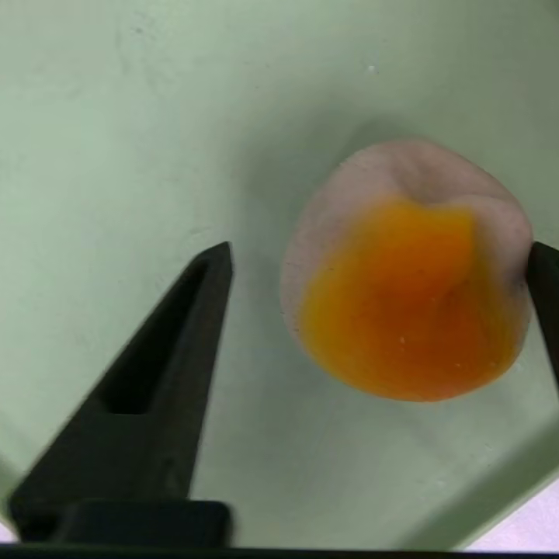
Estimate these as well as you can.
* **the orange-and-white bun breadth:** 5.7 centimetres.
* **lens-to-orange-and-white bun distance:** 10.3 centimetres.
